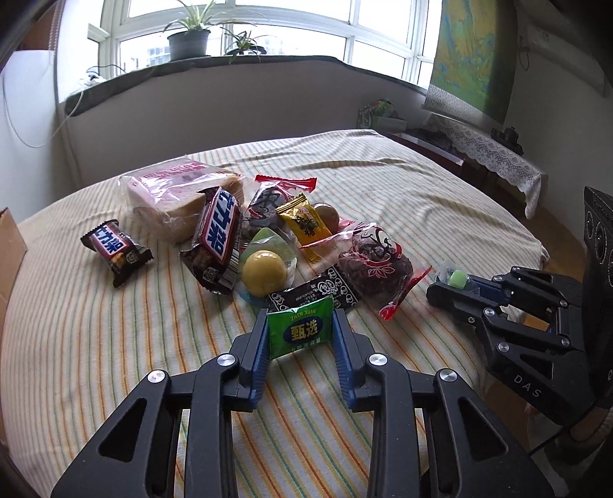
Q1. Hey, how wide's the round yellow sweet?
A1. 26 millimetres

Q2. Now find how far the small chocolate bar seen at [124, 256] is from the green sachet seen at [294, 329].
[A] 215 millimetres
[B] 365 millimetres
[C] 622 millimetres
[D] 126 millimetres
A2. [D] 126 millimetres

